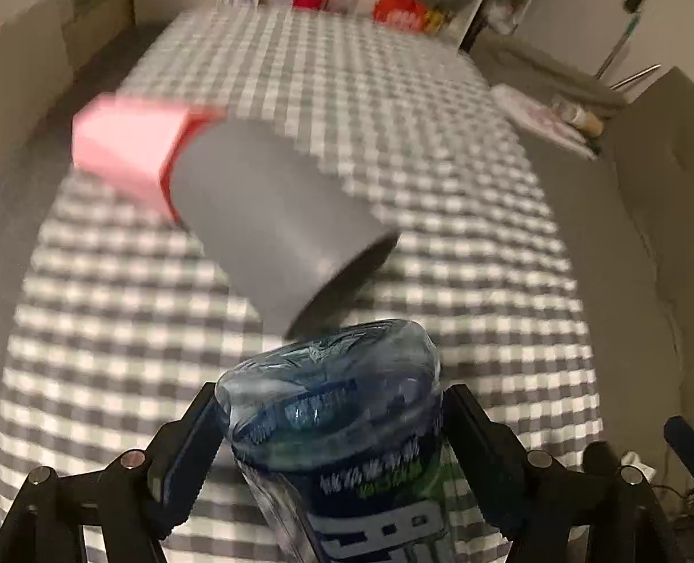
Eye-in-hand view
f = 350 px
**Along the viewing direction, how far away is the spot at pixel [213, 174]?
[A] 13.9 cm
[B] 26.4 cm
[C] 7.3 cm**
A

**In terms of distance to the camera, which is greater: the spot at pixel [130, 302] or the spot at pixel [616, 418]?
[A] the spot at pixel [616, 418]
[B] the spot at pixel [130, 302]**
A

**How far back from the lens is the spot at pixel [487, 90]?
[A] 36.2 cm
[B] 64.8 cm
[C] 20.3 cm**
A

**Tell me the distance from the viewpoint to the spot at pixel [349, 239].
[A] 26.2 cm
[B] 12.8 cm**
B

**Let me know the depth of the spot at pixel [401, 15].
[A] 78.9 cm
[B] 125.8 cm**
B

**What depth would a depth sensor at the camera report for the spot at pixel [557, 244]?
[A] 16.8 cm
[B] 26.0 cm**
B

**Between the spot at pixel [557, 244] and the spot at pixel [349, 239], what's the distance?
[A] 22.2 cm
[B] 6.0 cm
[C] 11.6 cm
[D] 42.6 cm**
A

